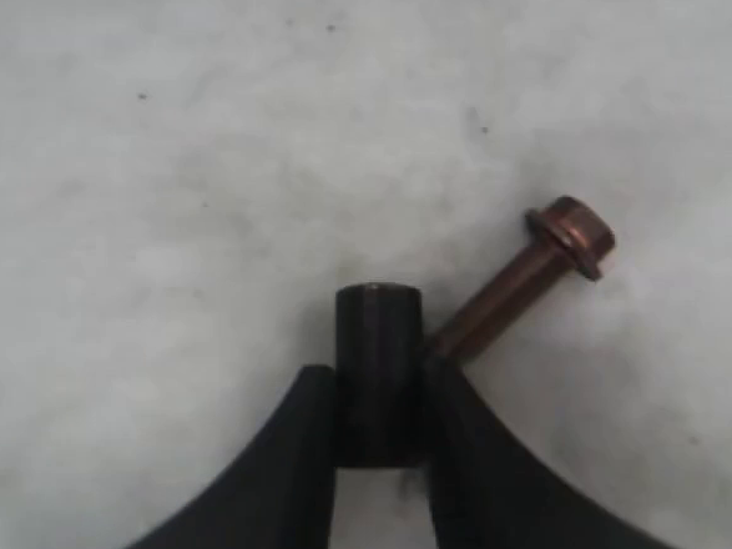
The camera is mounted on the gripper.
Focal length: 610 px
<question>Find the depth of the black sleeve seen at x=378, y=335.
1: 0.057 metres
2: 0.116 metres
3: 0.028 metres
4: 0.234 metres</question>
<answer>2</answer>
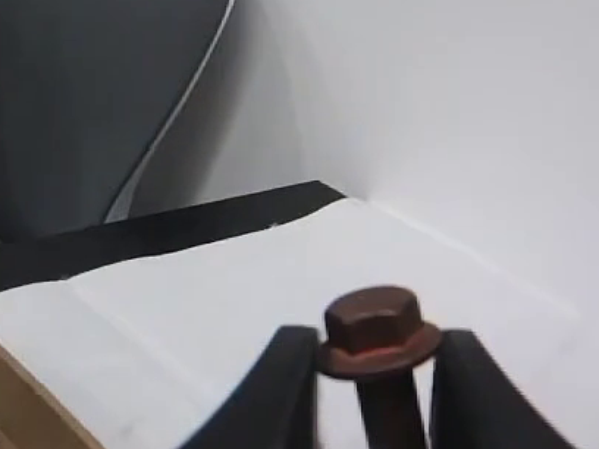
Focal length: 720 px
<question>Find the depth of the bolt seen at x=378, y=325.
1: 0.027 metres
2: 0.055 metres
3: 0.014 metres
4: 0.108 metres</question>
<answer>4</answer>
